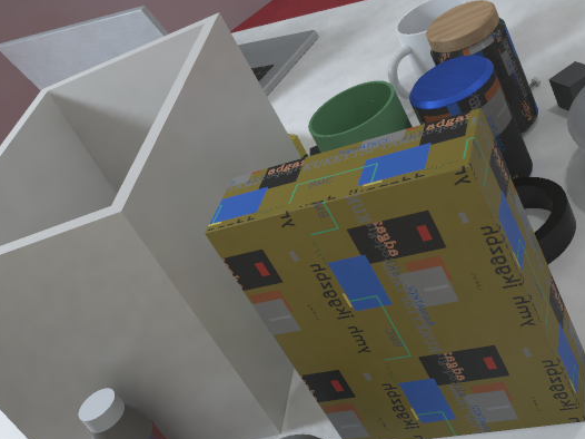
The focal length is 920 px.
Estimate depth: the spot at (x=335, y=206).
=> 50.5 cm
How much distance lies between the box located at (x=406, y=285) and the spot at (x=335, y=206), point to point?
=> 6.6 cm
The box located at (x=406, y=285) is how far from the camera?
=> 52.9 cm
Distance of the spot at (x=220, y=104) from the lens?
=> 76.4 cm
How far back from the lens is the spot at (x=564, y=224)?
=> 69.4 cm
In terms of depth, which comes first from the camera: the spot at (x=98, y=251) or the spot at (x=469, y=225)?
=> the spot at (x=469, y=225)
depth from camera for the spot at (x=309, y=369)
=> 59.7 cm
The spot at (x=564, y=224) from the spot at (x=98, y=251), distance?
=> 34.6 cm
